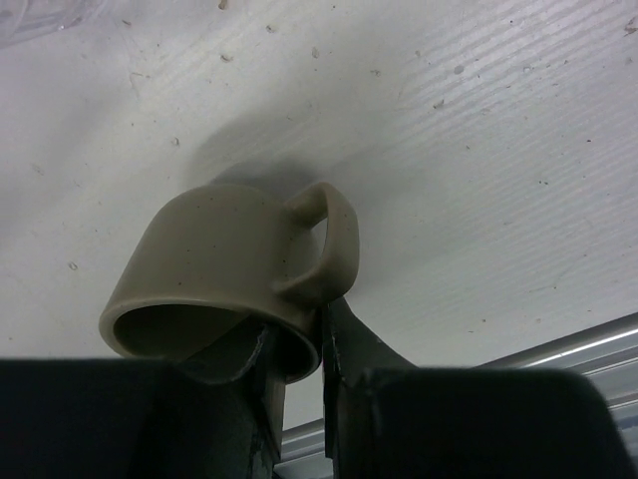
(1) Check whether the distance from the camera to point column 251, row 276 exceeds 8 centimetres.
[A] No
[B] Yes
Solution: B
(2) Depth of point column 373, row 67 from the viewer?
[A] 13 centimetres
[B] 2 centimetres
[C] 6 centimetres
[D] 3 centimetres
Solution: A
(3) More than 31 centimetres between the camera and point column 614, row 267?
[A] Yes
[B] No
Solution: B
